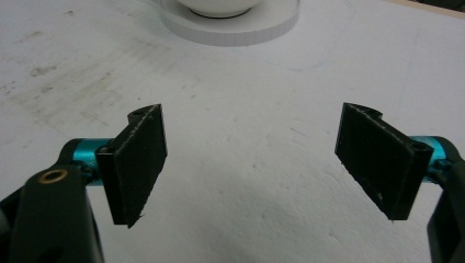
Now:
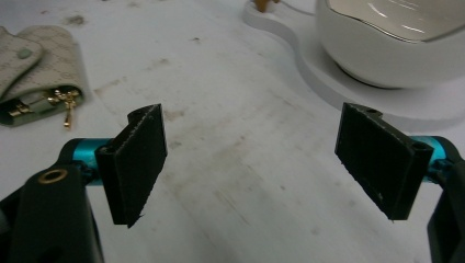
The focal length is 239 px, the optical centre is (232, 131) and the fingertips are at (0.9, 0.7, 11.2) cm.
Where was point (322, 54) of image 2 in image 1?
[177, 5]
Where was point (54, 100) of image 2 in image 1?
out of view
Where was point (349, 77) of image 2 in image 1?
[198, 16]
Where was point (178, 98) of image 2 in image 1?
[50, 57]
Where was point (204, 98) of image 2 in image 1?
[75, 53]
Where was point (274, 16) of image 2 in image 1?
out of view
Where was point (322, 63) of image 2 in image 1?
[178, 10]
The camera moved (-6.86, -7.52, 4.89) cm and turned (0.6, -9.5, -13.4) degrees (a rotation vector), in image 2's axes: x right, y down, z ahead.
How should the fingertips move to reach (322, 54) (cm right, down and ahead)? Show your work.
In image 1: (177, 5)
Lens distortion: small
Without the rotation = (177, 5) rotated by (-0.6, 9.5, 13.4) degrees = (247, 5)
Parallax in x = 247 − 322 = -75 px
Pixels from centre = 247 − 232 = 15 px
Depth = (focal length × move right − pixels from centre × move ahead) ÷ parallax = (239 × (-6.86) − 15 × 4.89) ÷ (-75) = (-1639.54 − 73.35) ÷ (-75) = -1712.89 ÷ (-75) = 22.8 cm
Right of the camera = (x − centre x) × depth ÷ focal length = (322 − 232) × 22.8 ÷ 239 = 8.6 cm
Down from the camera = (y − centre y) × depth ÷ focal length = (54 − 131) × 22.8 ÷ 239 = -7.3 cm
Offset = (right, down, depth) − fingertips = (8.6, -7.3, 22.8) − (0.9, 0.7, 11.2) = (7.7, -8.0, 11.6) cm
Between the fingers? no
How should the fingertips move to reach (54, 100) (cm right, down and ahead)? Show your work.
In image 1: out of view, so can't triangulate
Depth by eye ≈ 18.8 cm
Right of the camera = (x − centre x) × depth ÷ focal length = (54 − 232) × 18.8 ÷ 239 = -14.0 cm
Down from the camera = (y − centre y) × depth ÷ focal length = (100 − 131) × 18.8 ÷ 239 = -2.4 cm
Offset = (right, down, depth) − fingertips = (-14.0, -2.4, 18.8) − (0.9, 0.7, 11.2) = (-14.9, -3.1, 7.6) cm
Between the fingers? no
